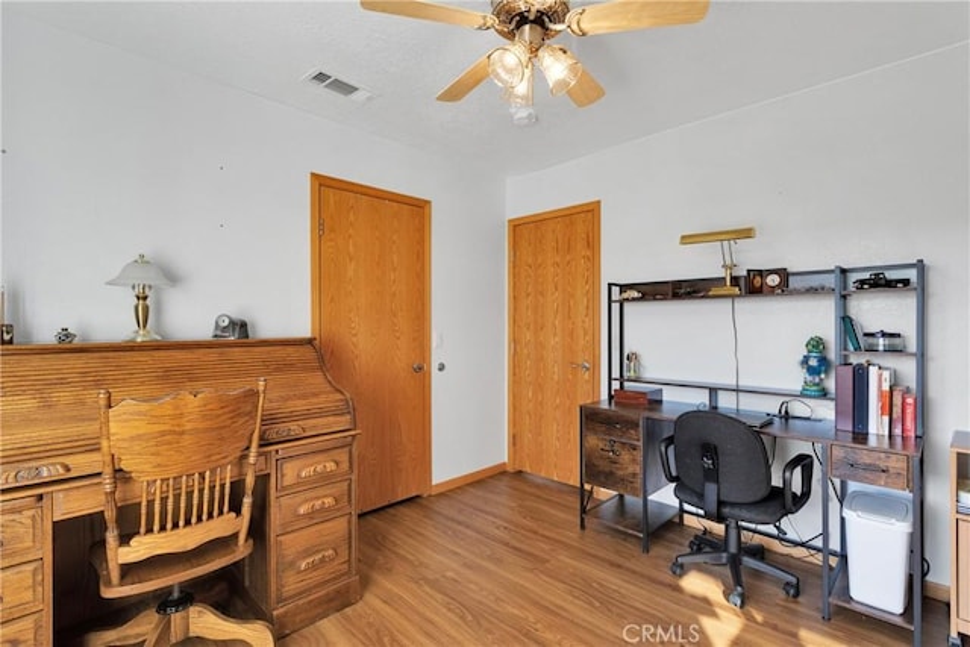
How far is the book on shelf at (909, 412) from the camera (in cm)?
210.4
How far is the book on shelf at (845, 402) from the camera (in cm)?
224.4
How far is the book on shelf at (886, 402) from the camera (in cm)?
215.8
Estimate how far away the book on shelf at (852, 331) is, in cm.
236.9
